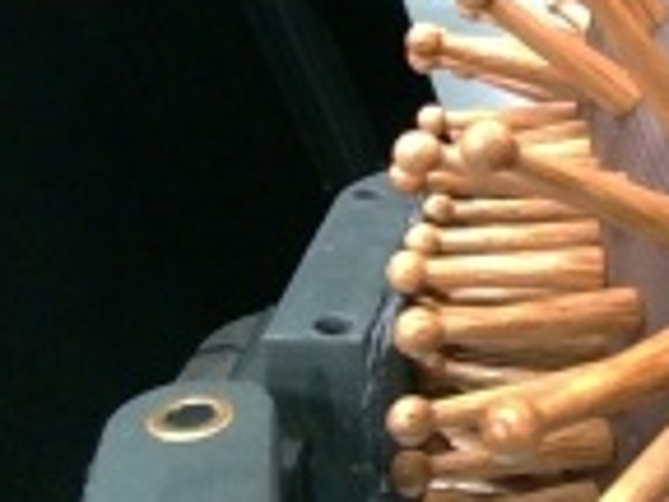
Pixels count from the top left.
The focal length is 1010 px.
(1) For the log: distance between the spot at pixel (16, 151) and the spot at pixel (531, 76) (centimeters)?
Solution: Approximately 139.3 centimeters
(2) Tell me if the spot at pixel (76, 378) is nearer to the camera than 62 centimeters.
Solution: No
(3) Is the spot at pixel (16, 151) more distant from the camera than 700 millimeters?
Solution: Yes
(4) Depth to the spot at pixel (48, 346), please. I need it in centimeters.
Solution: Approximately 150.4 centimeters
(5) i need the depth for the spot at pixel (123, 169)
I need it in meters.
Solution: Approximately 1.522 meters
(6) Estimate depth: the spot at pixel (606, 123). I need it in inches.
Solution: Approximately 3.8 inches
